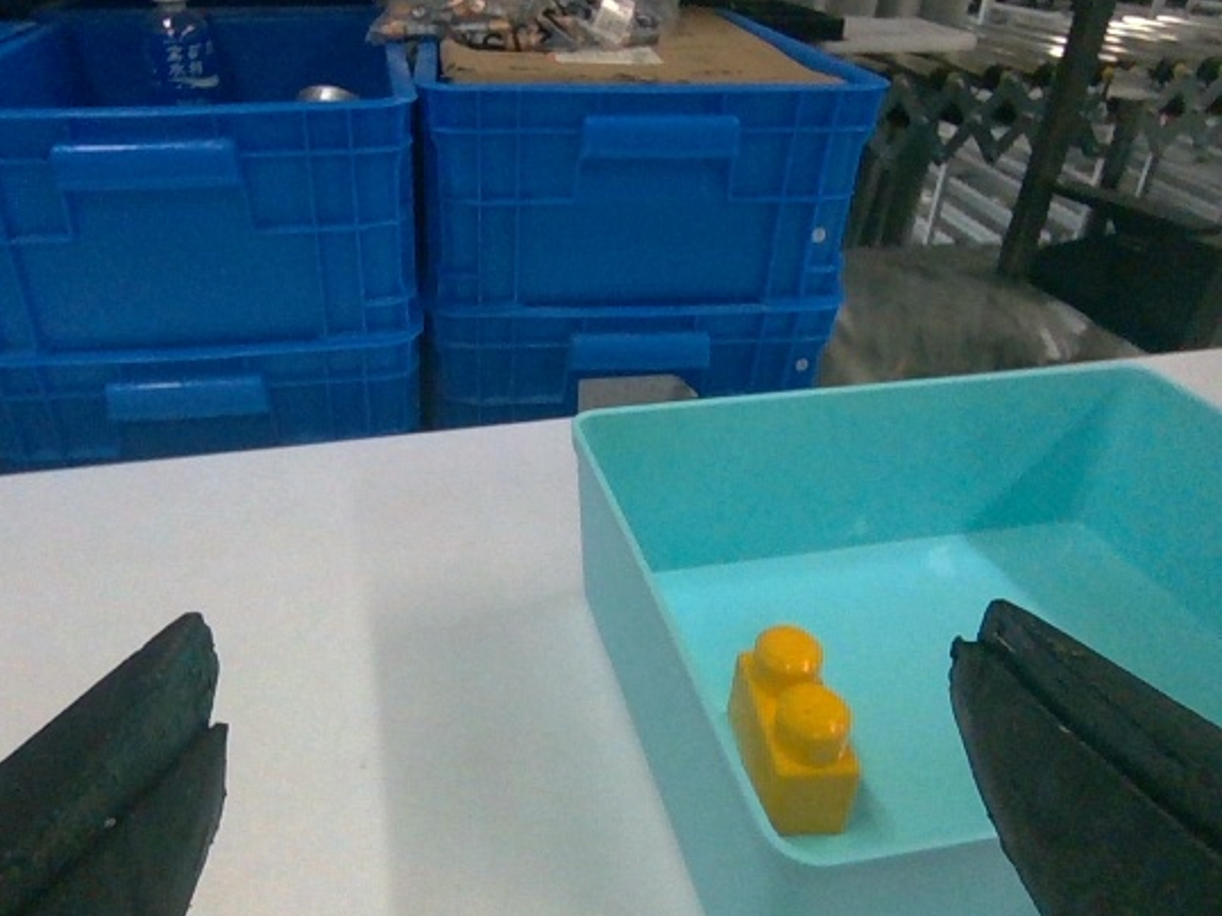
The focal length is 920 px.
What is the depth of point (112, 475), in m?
0.568
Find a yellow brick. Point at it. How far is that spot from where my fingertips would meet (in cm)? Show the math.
Where the fingertips would meet: pixel (597, 628), depth ≈ 10.0 cm
Yellow brick: pixel (796, 733), depth ≈ 32.7 cm
Ahead = object depth - fingertip depth = 32.7 - 10.0 = 22.7 cm
Right of the fingertips ≈ 9.1 cm
Down from the fingertips ≈ 8.9 cm
Distance = √(ahead² + right² + down²) = √(22.7² + 9.1² + 8.9²) = 26.0 cm
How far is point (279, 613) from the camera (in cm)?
46.6
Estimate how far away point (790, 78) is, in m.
0.688
